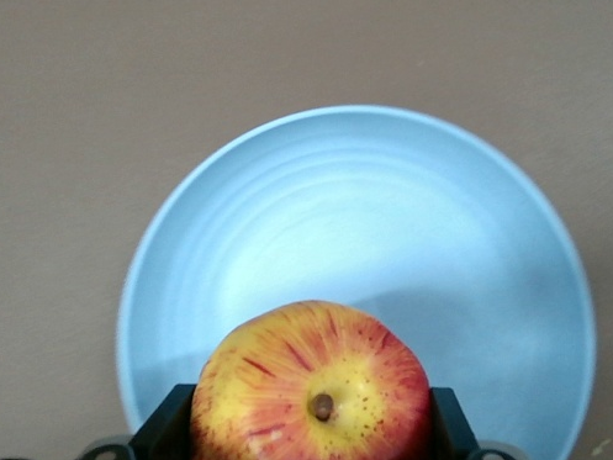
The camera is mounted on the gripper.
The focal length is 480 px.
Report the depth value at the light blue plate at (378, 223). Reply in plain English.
The depth is 224 mm.
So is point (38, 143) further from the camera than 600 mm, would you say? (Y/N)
N
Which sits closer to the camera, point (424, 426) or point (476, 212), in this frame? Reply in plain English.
Looks like point (424, 426).
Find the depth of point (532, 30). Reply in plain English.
About 234 mm.
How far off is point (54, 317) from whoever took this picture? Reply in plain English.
Estimated at 240 mm.
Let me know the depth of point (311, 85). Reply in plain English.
The camera is 241 mm from point (311, 85).
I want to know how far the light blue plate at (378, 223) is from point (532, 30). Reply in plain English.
About 127 mm, straight-line.
